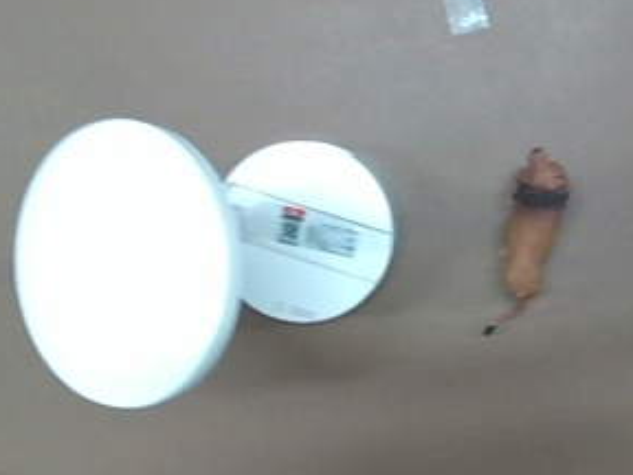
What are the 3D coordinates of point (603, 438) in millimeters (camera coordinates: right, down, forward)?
(195, 137, 560)

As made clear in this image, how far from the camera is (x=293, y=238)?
55.8 centimetres

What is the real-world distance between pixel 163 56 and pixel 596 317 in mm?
340

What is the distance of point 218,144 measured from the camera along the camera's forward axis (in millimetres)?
588

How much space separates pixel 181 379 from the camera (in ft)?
1.116

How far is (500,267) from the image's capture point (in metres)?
0.562

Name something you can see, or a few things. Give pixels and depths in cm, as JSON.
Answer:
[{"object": "stand", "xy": [313, 234], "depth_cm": 55.4}]

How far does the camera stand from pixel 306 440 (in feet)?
1.959

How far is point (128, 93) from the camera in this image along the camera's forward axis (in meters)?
0.596

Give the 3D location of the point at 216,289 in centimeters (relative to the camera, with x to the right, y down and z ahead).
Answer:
(-3.7, 2.0, 33.0)

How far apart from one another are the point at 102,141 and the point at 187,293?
0.239 ft

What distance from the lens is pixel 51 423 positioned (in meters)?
0.628

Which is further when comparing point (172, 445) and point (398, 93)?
point (172, 445)

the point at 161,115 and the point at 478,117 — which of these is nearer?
the point at 478,117

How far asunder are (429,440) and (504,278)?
12.4 cm

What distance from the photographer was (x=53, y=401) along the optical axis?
24.67 inches

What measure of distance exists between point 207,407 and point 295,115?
212 millimetres
